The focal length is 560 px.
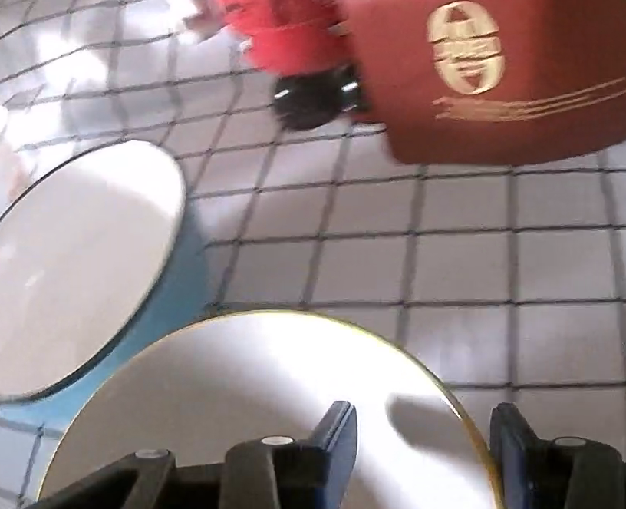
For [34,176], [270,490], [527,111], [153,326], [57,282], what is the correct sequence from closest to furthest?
[270,490], [153,326], [527,111], [57,282], [34,176]

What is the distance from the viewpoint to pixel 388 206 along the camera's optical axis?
0.910 feet

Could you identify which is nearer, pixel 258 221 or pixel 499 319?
pixel 499 319

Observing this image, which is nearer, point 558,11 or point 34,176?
point 558,11

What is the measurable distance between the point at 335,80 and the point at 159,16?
162 millimetres

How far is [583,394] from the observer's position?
191 mm

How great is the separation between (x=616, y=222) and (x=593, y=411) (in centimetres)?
9.0

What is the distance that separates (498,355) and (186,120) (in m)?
0.275

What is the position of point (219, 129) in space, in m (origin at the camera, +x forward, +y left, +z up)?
(0.368, 0.063, 0.081)

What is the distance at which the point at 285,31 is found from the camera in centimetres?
26.5

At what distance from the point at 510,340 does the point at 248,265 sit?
0.134m

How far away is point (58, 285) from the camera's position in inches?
11.18

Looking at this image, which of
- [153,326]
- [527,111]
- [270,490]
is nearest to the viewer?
[270,490]

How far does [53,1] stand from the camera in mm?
401

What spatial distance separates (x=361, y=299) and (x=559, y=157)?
118mm

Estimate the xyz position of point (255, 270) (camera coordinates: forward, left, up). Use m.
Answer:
(0.283, 0.028, -0.008)

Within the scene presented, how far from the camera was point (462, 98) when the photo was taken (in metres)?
0.240

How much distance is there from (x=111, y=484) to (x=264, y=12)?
234mm

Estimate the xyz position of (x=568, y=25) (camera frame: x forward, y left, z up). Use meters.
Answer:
(0.197, -0.097, 0.092)

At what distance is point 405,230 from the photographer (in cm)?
26.5

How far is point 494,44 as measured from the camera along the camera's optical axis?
0.210 meters

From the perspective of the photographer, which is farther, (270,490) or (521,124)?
(521,124)

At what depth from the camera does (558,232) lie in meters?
0.235
